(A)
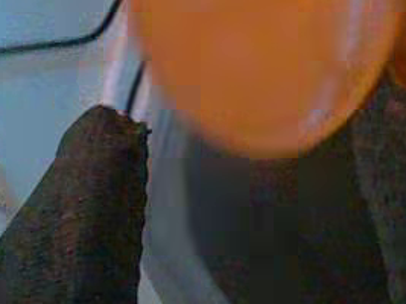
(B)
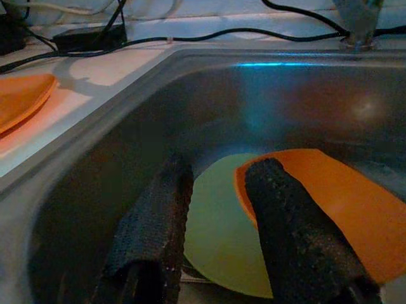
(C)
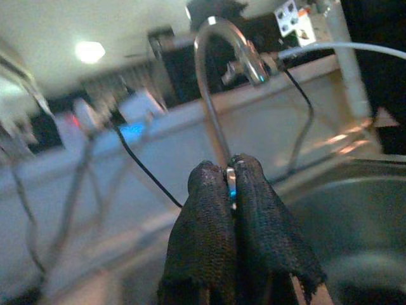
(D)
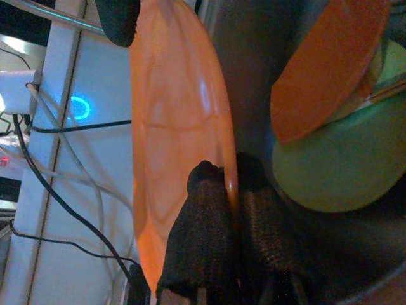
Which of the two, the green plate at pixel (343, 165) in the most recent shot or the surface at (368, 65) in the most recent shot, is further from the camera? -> The green plate at pixel (343, 165) in the most recent shot.
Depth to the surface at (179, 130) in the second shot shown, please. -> 348 millimeters.
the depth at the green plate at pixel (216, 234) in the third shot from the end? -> 309 millimeters.
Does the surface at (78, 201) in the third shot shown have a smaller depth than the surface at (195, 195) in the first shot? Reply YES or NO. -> NO.
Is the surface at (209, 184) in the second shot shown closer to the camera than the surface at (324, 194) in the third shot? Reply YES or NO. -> YES.
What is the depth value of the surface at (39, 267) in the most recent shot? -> 438 millimeters.
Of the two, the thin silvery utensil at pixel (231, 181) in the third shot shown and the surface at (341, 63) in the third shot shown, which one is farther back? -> The surface at (341, 63) in the third shot shown.
